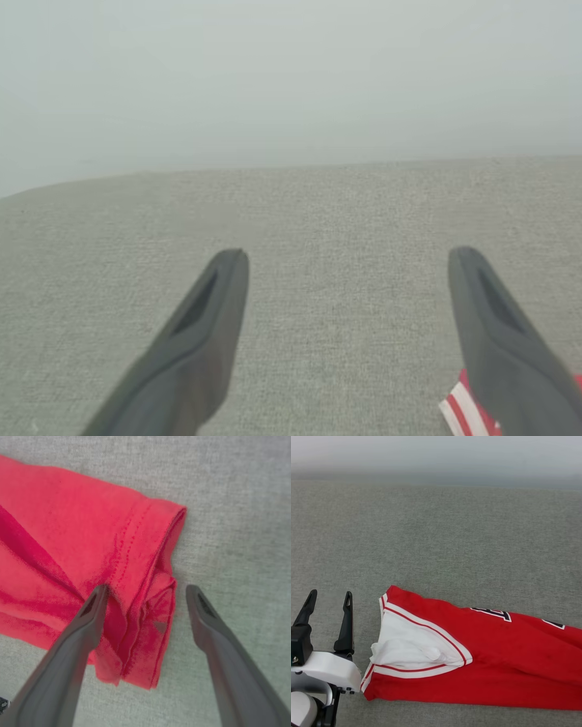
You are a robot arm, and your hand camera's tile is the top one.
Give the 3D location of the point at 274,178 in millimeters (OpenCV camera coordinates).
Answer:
(-13, -34, 436)

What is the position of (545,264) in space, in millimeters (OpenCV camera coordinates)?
(151, 28, 283)

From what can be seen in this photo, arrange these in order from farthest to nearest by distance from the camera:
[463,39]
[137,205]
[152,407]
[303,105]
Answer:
[303,105]
[463,39]
[137,205]
[152,407]

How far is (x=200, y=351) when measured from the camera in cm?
8.1

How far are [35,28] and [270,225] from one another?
39.9cm

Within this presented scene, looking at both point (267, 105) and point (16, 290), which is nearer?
point (16, 290)

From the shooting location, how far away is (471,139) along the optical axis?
0.57 m

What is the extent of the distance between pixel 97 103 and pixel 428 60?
0.38 meters

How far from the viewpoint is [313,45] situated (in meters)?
0.55

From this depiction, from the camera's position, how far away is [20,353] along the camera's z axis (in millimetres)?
297

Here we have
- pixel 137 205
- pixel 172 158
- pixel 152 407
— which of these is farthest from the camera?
pixel 172 158

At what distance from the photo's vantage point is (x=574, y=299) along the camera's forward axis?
257 mm

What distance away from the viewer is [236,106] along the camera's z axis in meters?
0.60

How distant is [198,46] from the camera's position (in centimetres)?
56.7

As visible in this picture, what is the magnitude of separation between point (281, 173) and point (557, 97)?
1.090ft

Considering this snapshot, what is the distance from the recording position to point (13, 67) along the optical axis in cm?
61.6

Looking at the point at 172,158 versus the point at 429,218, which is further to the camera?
the point at 172,158

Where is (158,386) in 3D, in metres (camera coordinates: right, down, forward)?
(-0.019, 0.024, 0.075)

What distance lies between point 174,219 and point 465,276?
1.067 ft

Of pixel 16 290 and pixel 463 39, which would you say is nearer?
pixel 16 290

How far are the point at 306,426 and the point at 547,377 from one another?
17.5cm

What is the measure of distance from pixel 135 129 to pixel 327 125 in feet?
0.76

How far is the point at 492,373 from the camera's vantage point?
7.6cm
